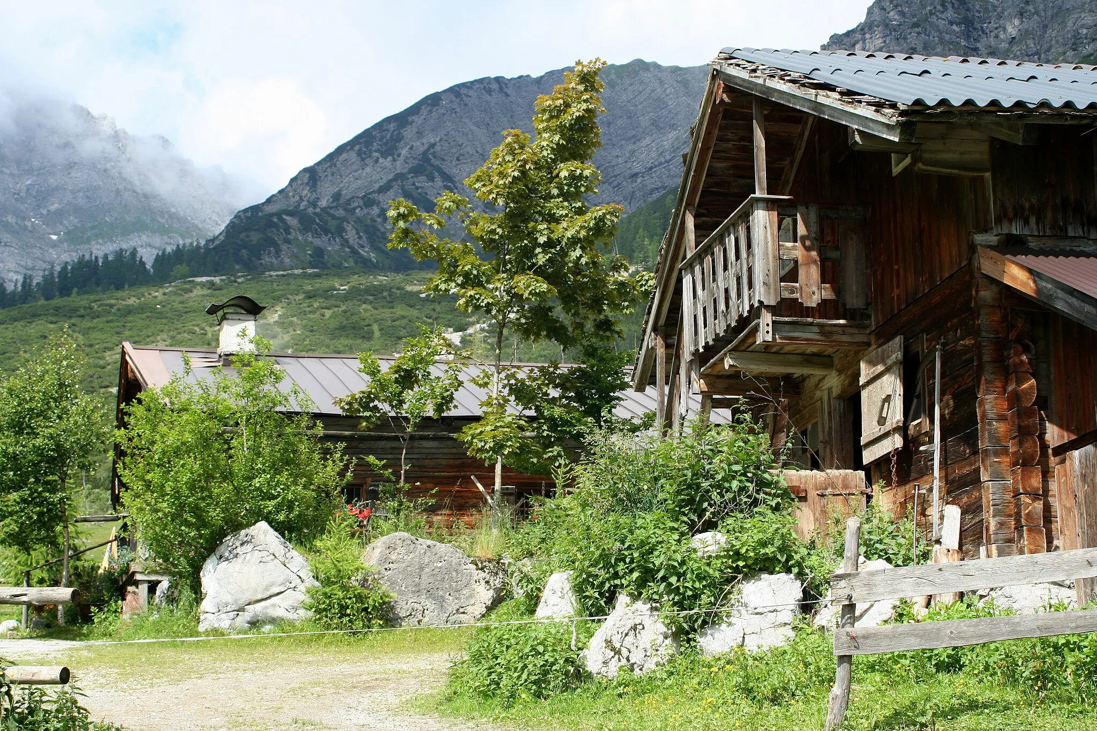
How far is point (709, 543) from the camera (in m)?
10.992
